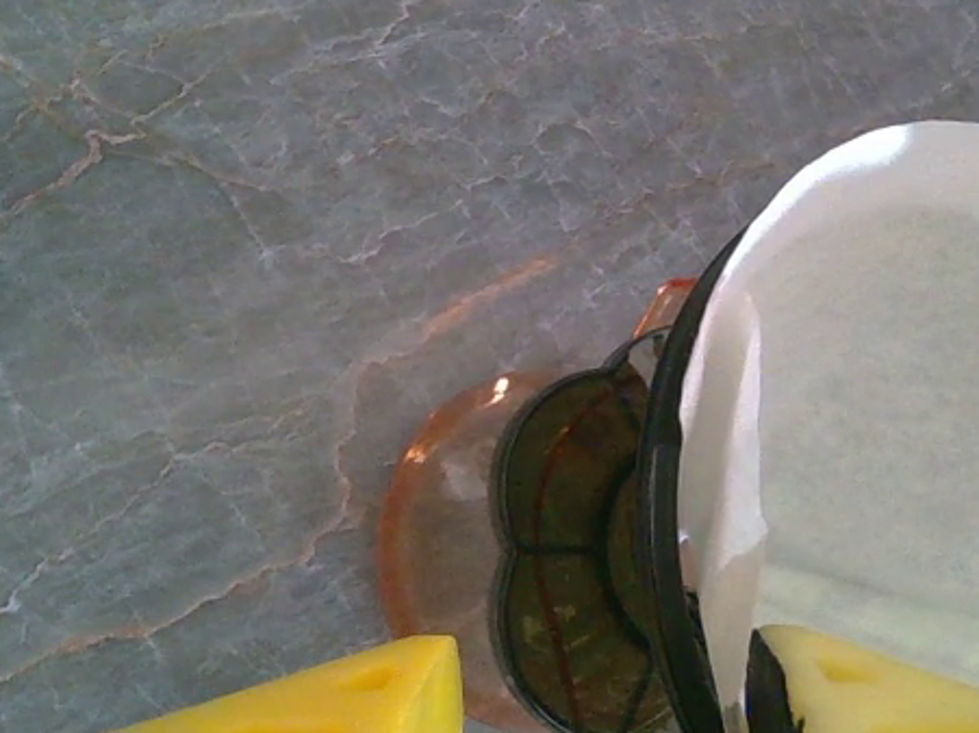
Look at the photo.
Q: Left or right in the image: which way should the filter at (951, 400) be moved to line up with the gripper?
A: left
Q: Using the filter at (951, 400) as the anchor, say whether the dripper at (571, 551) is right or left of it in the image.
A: left
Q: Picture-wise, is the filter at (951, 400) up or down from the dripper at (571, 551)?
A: up
